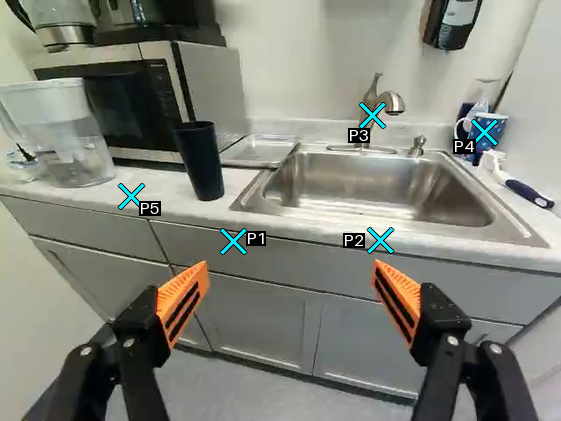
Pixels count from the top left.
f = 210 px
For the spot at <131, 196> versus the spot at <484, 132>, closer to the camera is the spot at <131, 196>.
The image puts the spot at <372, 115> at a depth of 685 mm.
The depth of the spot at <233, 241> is 497 mm.
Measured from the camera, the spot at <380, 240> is 409 mm away.
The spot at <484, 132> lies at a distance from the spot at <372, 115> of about 348 mm.
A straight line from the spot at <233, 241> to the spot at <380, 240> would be 324 mm long.
